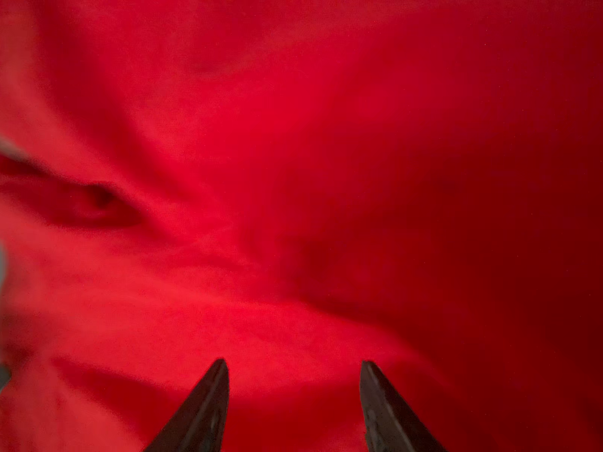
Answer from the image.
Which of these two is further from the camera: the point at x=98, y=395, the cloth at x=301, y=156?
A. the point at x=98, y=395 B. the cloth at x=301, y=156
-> A. the point at x=98, y=395
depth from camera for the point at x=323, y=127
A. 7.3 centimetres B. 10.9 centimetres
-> B. 10.9 centimetres
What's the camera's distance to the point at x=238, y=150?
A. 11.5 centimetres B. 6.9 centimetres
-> A. 11.5 centimetres
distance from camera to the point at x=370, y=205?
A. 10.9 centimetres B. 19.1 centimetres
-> A. 10.9 centimetres
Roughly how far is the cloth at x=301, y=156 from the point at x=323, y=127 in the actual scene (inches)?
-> 0.6 inches
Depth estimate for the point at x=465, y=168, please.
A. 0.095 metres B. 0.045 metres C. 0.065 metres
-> A. 0.095 metres
